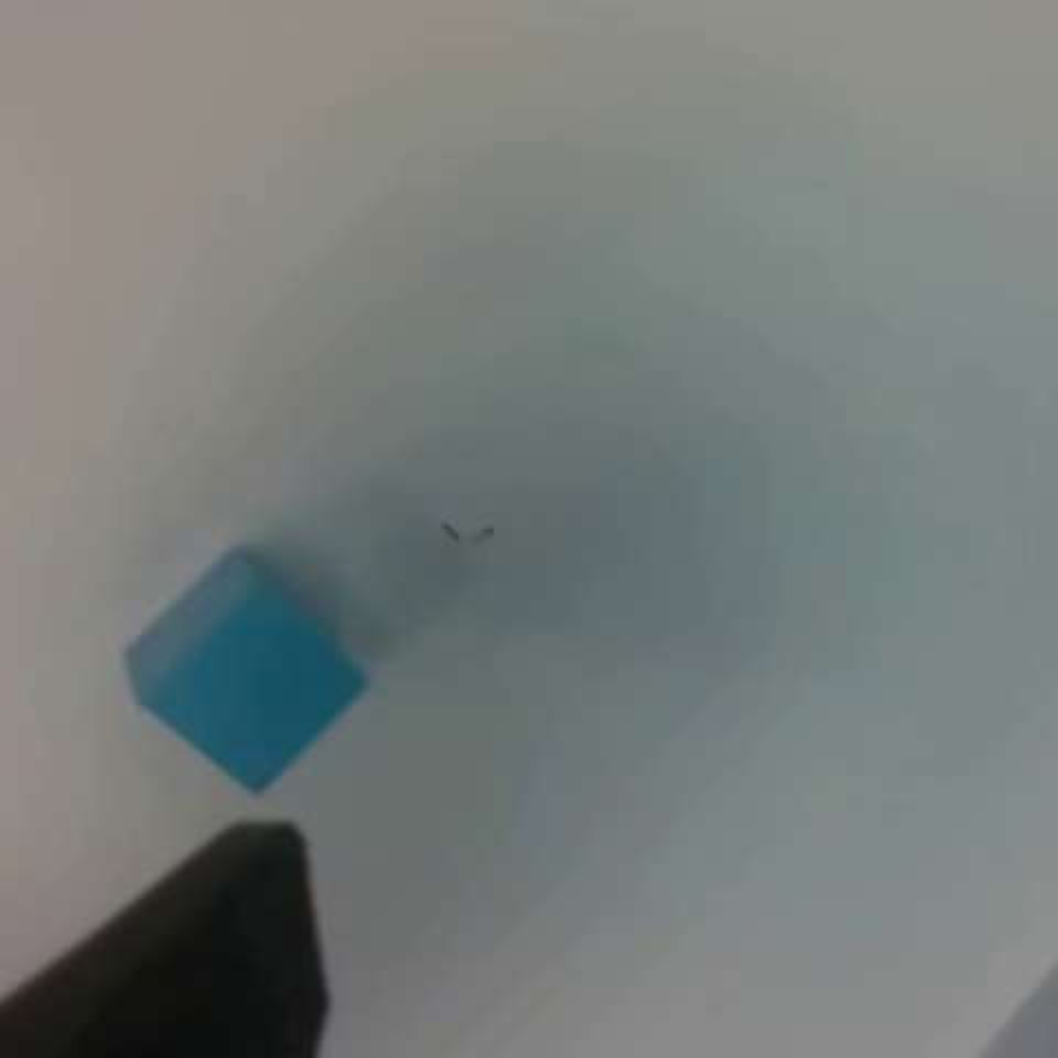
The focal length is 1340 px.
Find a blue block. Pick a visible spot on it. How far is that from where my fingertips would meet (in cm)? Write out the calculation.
Where the fingertips would meet: at (737, 865), depth ~ 12.0 cm
Blue block: at (232, 666), depth ~ 33.4 cm
Ahead = object depth - fingertip depth = 33.4 - 12.0 = 21.4 cm
Right of the fingertips ~ -12.1 cm
Down from the fingertips ~ 0.4 cm
Straight-line distance = sqrt(ahead**2 + right**2 + down**2) = sqrt(21.4**2 + (-12.1)**2 + 0.4**2) = 24.6 cm
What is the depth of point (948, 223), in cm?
45.0
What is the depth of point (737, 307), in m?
0.422
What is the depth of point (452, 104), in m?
0.371
